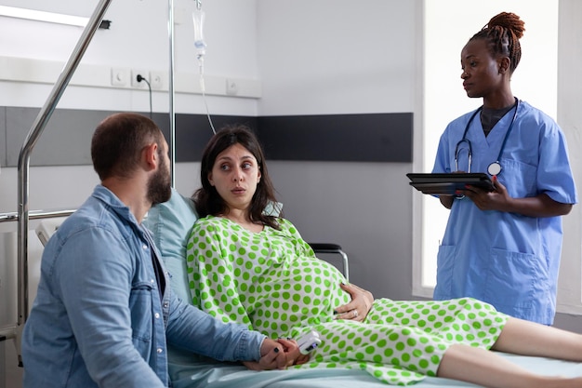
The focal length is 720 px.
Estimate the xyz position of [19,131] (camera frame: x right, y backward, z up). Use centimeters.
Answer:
(-112, -296, 26)

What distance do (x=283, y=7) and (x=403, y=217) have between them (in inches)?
54.8

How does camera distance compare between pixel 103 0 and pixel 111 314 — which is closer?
pixel 111 314

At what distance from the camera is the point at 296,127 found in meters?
4.11

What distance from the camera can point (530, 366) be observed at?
194 centimetres

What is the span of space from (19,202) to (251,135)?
825 millimetres

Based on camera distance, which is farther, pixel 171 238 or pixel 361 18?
pixel 361 18

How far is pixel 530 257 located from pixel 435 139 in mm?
1330

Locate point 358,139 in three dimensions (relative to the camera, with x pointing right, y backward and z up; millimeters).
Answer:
(361, -3852, 294)

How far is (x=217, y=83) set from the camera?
3.92 meters

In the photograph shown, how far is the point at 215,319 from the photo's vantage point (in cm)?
209

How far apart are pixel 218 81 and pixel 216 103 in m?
0.13

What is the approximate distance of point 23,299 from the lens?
2408 mm

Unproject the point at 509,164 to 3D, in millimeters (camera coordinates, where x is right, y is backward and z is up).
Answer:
(754, -2486, 103)

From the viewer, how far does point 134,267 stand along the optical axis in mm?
1715

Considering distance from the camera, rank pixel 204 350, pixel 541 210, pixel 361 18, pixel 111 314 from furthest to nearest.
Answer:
1. pixel 361 18
2. pixel 541 210
3. pixel 204 350
4. pixel 111 314

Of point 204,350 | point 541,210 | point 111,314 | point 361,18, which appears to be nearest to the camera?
point 111,314

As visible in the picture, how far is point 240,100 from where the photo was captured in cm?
415

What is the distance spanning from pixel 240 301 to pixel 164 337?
49cm

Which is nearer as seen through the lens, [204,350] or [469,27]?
[204,350]

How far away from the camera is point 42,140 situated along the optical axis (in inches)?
121

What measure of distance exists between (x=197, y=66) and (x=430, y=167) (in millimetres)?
1340

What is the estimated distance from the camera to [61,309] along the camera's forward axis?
1624mm
